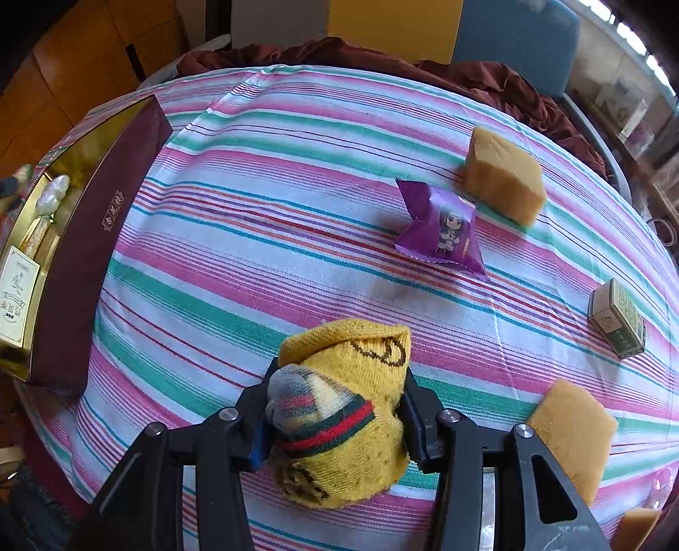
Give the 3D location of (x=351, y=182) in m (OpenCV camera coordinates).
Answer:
(0.009, -0.076, 0.162)

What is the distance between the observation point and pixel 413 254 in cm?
12.1

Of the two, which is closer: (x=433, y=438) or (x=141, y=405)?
(x=433, y=438)

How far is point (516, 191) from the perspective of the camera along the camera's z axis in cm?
13.7

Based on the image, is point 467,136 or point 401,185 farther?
point 467,136

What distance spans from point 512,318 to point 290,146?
0.198m

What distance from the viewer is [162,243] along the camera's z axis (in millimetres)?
142

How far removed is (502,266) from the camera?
0.144 m

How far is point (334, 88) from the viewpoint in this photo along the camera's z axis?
0.215 m

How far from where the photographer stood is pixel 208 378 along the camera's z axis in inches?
4.54

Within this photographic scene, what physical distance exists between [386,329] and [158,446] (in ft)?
0.293

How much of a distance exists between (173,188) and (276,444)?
7.73 inches

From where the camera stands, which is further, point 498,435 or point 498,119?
point 498,119

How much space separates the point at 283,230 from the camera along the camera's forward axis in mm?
147

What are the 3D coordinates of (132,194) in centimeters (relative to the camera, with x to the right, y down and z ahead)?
(-17.3, -8.6, 15.7)

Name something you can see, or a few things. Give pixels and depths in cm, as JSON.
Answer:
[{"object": "rolled yellow sock", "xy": [352, 407], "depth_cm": 7.3}, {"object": "striped cloth", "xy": [255, 237], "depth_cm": 14.5}]

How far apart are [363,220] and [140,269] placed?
0.150m

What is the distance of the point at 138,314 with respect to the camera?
0.124 metres
